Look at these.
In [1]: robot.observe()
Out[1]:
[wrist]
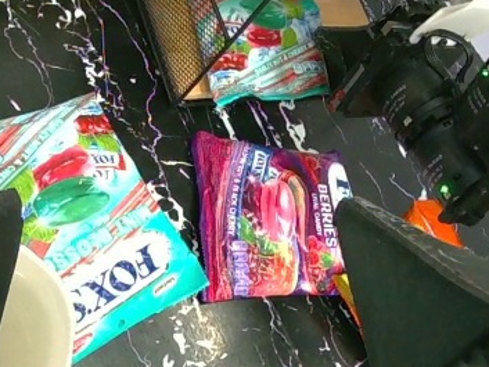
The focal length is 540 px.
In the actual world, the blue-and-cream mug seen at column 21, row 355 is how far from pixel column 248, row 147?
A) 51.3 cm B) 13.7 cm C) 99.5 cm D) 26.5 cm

D)

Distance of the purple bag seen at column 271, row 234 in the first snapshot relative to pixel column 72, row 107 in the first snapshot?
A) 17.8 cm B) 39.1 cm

A)

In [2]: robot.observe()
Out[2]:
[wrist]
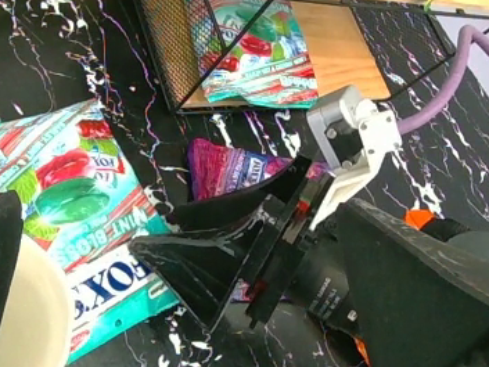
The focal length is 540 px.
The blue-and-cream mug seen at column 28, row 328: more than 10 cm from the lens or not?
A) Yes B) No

A)

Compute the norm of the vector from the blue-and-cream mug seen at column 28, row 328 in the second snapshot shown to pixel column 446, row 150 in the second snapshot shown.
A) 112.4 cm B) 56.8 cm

B)

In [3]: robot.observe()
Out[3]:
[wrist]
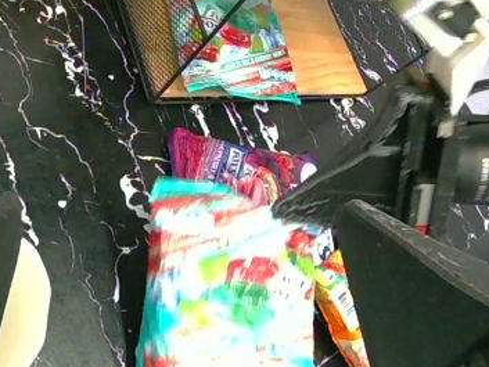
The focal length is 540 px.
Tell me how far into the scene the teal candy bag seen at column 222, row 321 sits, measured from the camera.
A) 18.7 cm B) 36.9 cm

B)

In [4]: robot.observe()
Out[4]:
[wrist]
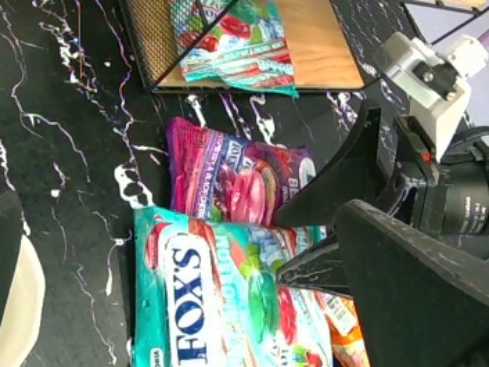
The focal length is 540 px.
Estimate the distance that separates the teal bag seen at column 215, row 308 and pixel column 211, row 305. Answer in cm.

0.3 cm

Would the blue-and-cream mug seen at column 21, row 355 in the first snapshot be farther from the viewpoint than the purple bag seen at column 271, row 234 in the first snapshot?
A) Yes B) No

B)

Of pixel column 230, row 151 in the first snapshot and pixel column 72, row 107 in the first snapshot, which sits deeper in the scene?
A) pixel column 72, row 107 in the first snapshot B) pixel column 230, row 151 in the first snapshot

B)

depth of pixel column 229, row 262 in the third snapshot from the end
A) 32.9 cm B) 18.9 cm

A)

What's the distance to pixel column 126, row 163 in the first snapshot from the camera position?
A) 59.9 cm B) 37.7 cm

B)

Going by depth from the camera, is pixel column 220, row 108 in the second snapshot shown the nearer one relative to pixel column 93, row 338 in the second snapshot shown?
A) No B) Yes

A)

